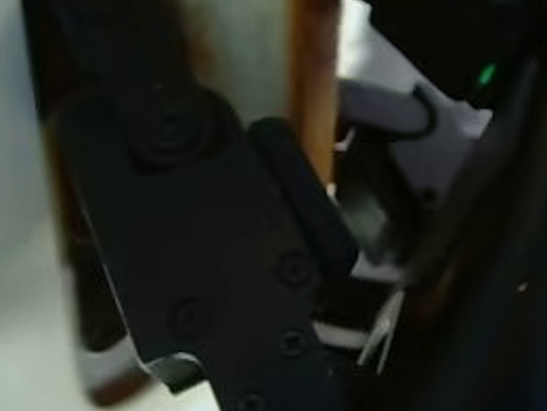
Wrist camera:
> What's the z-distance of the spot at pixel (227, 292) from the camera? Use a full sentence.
The spot at pixel (227, 292) has a depth from the camera of 2.9 in.
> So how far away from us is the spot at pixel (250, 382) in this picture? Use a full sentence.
The range from the camera to the spot at pixel (250, 382) is 2.8 in.
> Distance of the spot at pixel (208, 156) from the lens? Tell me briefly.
The depth of the spot at pixel (208, 156) is 3.1 in.
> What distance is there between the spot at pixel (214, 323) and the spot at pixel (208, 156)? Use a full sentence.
Going straight from the spot at pixel (214, 323) to the spot at pixel (208, 156) covers 0.8 in.
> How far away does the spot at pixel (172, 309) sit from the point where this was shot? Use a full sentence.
Relative to the camera, the spot at pixel (172, 309) sits at a depth of 2.9 in.
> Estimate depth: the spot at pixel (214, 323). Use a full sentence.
The spot at pixel (214, 323) is at a depth of 2.9 in.
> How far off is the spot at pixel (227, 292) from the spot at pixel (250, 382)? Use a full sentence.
A string stretched from the spot at pixel (250, 382) to the spot at pixel (227, 292) would measure 0.4 in.
